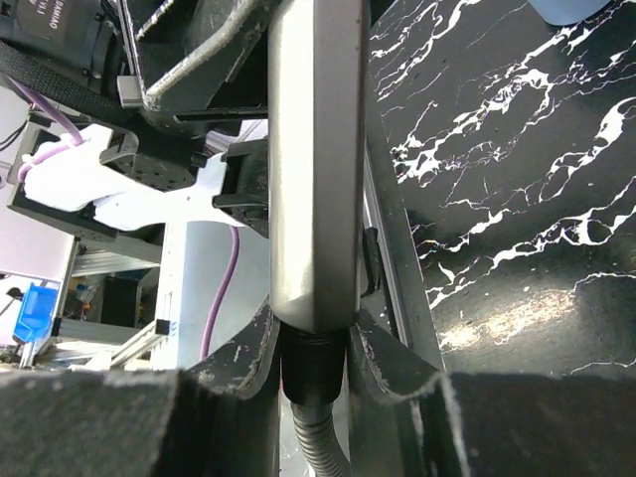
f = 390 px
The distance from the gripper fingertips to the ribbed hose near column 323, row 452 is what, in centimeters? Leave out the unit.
5.4

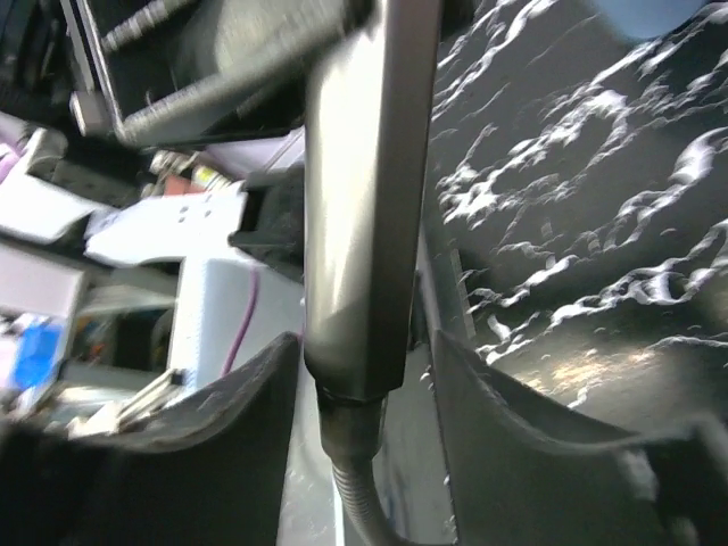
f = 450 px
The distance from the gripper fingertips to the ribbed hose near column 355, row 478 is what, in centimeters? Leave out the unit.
4.4

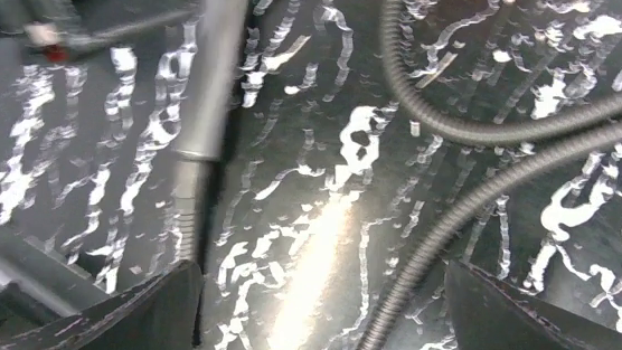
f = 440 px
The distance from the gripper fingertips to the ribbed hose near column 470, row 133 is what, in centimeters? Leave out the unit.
15.1

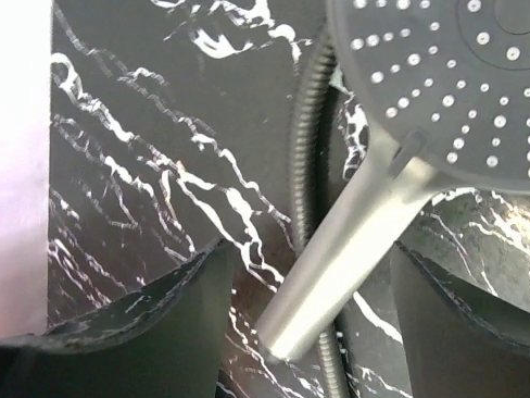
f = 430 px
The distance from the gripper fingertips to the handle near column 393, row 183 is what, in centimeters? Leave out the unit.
4.1

